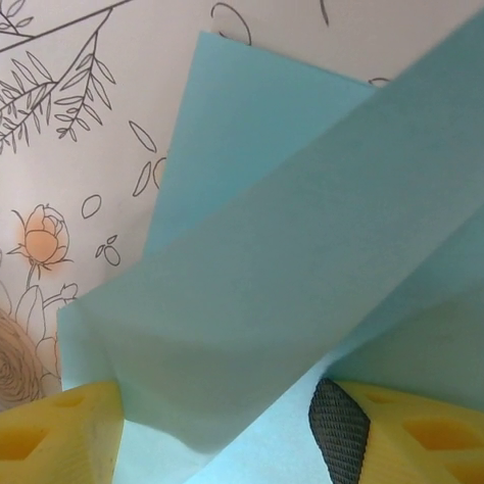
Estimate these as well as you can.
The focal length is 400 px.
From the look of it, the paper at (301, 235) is 0.077 meters from the camera.
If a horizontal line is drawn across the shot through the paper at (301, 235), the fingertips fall below it.
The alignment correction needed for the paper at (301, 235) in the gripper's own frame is 0.014 meters right and 0.041 meters up.
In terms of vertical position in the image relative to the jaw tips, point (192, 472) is further down.
